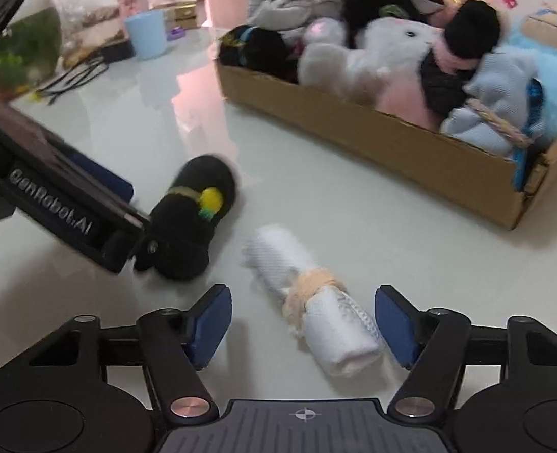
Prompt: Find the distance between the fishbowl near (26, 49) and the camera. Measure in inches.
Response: 24.6

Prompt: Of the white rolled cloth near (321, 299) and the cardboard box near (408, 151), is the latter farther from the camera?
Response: Yep

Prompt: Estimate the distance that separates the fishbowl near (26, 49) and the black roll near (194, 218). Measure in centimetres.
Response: 76.0

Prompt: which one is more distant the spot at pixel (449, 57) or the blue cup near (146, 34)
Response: blue cup near (146, 34)

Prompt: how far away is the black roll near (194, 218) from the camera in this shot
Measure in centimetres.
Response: 19.6

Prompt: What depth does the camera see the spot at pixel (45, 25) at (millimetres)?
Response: 640

